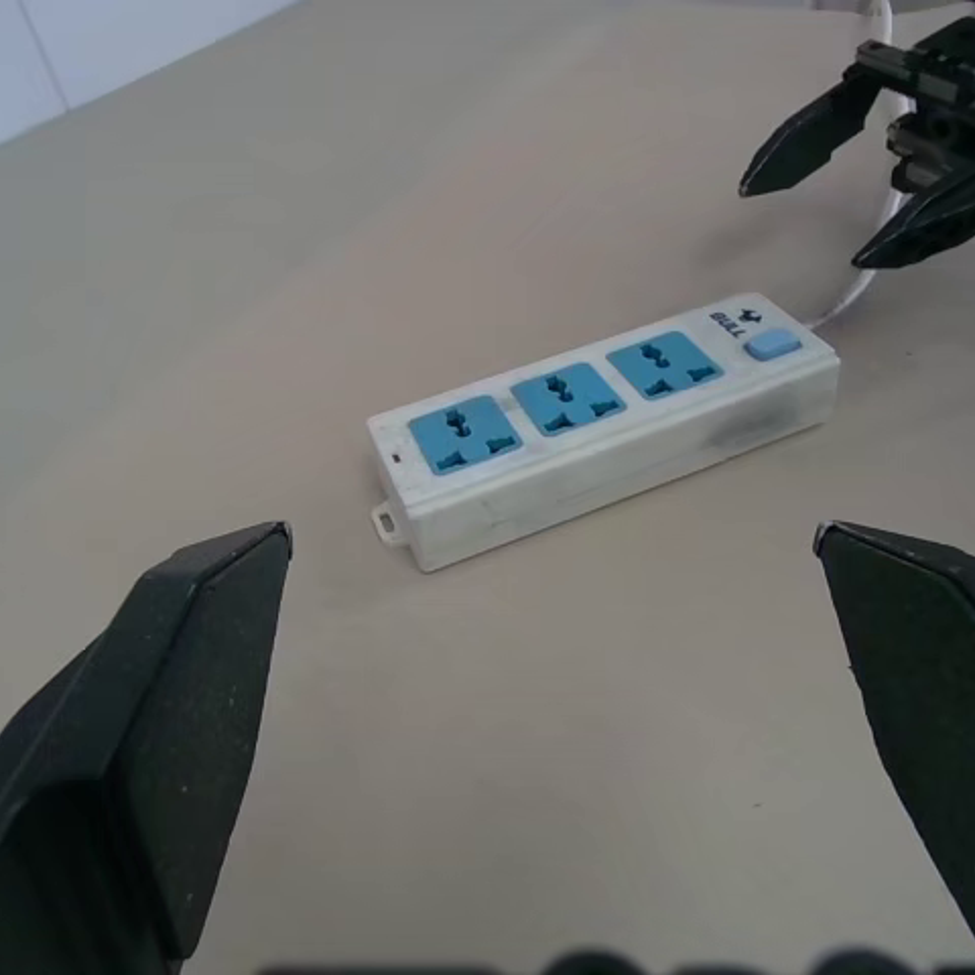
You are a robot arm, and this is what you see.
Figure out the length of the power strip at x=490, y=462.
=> approximately 170 mm
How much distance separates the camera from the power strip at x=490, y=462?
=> approximately 273 mm
